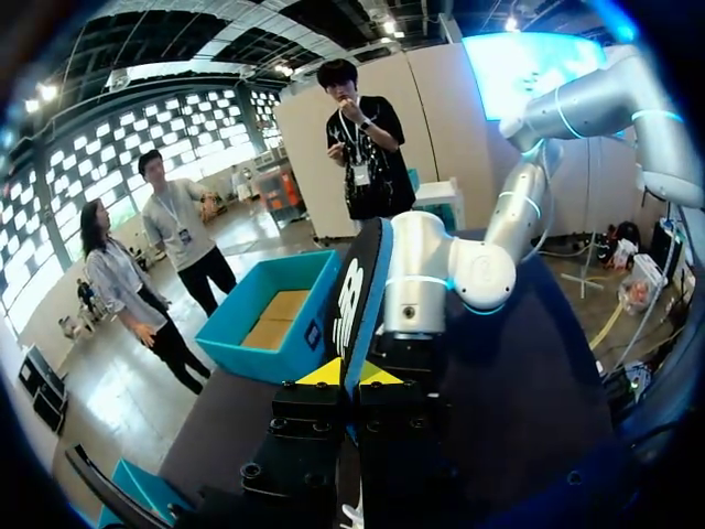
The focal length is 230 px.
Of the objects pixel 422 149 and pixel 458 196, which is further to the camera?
pixel 422 149

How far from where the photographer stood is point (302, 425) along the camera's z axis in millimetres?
68

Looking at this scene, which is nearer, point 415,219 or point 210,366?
point 415,219

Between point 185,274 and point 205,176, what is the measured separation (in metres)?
6.23

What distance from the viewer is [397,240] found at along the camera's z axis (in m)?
0.34

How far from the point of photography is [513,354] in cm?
37.4

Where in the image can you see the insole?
(359,299)

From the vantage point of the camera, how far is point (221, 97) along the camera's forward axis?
5.29m

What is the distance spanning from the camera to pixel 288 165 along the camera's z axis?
378.7cm

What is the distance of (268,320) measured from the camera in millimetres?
702

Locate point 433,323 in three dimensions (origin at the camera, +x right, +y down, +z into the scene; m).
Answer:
(0.113, 0.073, 0.299)

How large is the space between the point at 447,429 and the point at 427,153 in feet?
6.58

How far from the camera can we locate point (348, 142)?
1.06m

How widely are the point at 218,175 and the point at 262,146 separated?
1820 mm

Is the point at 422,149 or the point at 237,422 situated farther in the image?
the point at 422,149

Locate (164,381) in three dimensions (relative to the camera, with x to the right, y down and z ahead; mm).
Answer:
(-1895, 1140, 1598)

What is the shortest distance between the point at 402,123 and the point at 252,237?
341.0cm

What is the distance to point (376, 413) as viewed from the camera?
7.4cm
